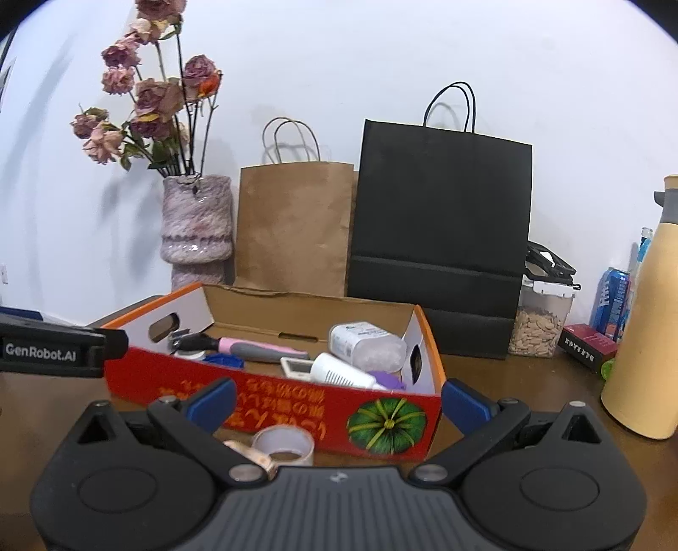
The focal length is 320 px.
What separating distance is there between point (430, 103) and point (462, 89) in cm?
6.3

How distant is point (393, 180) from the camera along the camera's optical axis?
15.92 inches

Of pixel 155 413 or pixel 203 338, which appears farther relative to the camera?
pixel 203 338

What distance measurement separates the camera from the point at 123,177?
579mm

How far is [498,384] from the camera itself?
1.189ft

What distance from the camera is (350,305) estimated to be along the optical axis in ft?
1.42

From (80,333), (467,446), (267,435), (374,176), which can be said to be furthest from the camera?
(374,176)

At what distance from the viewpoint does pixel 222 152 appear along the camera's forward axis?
20.90 inches

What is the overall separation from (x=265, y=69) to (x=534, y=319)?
0.65 metres

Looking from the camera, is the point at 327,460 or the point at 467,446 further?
the point at 327,460

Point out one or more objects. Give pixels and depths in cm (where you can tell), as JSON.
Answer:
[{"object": "clear tape roll", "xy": [283, 445]}, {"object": "dark red box", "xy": [587, 346], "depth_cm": 40.4}, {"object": "blue can", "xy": [610, 297], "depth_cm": 43.8}, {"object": "tall beige bottle", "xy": [648, 322]}]

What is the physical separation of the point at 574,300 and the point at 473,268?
0.30m

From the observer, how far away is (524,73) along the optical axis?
0.39 meters

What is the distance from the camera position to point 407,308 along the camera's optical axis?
16.54 inches

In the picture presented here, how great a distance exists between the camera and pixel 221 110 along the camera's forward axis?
50.6 cm

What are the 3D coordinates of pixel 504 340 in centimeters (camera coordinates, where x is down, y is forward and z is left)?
(5.0, 42.3, -24.4)

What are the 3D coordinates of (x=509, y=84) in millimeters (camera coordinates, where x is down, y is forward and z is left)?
(-407, 408, -312)

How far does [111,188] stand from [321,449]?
0.78 m
